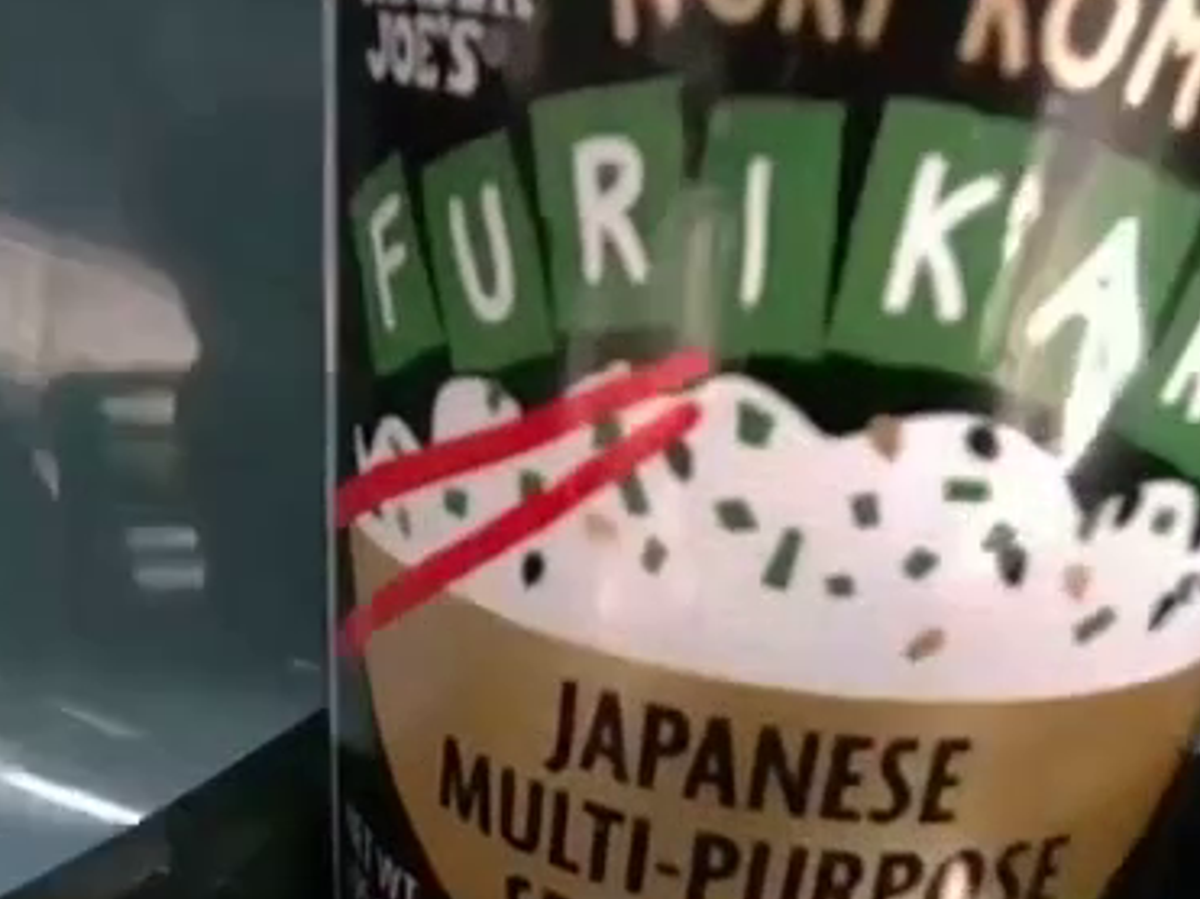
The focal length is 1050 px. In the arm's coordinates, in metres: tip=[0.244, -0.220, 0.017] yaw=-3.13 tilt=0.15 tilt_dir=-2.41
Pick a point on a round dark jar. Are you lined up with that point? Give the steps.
Round dark jar: at (807, 609)
Where the gripper would land: (699, 719)
Error right in the image ~ -0.005 m (measured in the arm's xy plane; from this camera angle, the point appears right of the landing spot)
Error up in the image ~ 0.028 m
Image right, in the arm's axes = (cos(yaw), sin(yaw)) = (cos(-3.13), sin(-3.13)) = (-1.000, -0.012)
Image up, in the arm's axes = (-sin(yaw), cos(yaw)) = (0.012, -1.000)
Move = error right * image right + error up * image up = -0.005 * (-1.000, -0.012) + 0.028 * (0.012, -1.000) = (0.005, -0.028) m
Target = tip + move = (0.244, -0.220) + (0.005, -0.028) = (0.249, -0.248) m
Distance to move = sqrt(0.005**2 + (-0.028)**2) = 0.028 m
Lined up (within 0.02 m)? 0.028 >= 0.02, so no
